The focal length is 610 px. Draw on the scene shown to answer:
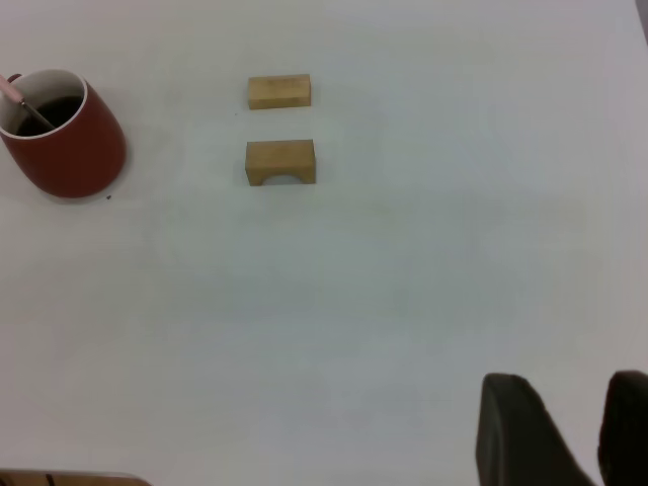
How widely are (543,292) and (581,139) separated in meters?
0.16

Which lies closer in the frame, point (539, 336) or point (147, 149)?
point (539, 336)

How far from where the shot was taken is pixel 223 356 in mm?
484

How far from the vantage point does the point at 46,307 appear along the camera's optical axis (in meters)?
0.52

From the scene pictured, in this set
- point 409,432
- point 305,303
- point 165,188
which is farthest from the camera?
point 165,188

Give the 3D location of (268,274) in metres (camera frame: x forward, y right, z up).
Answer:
(0.514, -0.042, -0.022)

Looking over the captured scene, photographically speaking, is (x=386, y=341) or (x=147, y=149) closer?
(x=386, y=341)

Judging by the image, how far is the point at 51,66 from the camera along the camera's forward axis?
0.64 meters

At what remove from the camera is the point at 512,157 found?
0.55 m

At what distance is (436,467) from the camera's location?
435 mm

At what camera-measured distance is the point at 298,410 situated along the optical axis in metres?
0.46

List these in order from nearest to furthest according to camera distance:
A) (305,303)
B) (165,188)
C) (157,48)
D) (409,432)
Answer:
(409,432)
(305,303)
(165,188)
(157,48)

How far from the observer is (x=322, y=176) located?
0.56m

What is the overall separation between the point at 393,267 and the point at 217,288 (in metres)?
0.15

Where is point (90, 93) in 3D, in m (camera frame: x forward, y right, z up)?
(0.515, -0.189, 0.128)

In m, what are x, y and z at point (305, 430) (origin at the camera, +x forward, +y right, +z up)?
(0.453, -0.010, -0.134)

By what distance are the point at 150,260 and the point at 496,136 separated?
32.8cm

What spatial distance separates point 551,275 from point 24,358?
1.396 ft

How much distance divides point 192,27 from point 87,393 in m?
0.39

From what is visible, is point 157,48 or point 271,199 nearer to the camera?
point 271,199

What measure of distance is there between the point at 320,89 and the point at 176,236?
0.20 metres

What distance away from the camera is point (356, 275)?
50.9 centimetres

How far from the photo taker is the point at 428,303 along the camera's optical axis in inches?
19.41
